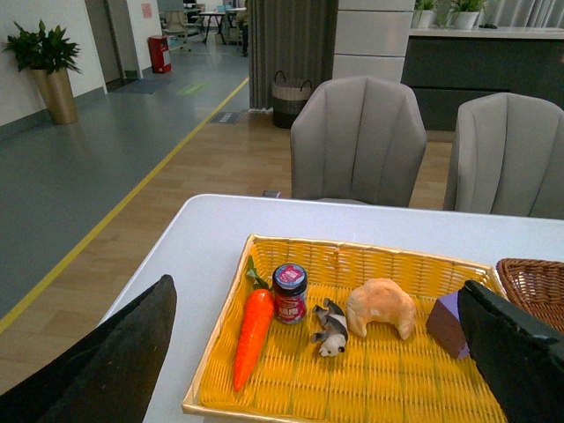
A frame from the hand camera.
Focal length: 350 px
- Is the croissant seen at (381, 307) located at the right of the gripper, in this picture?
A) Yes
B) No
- A
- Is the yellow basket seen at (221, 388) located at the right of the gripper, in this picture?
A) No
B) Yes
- A
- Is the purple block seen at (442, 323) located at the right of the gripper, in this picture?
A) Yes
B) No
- A
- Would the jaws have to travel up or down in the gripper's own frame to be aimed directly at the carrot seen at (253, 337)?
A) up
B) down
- B
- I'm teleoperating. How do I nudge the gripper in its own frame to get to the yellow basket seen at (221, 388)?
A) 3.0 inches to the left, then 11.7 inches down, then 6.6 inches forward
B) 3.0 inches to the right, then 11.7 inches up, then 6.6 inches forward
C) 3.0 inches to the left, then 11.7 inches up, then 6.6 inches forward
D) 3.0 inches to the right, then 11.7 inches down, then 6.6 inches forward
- A
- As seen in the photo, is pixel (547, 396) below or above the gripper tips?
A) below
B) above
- A
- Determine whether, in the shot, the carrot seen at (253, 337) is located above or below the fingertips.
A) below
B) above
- A
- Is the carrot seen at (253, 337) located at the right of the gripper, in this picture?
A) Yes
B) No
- B
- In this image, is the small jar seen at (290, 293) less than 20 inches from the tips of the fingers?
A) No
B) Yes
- B
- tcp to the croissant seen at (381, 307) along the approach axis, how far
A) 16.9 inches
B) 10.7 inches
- B
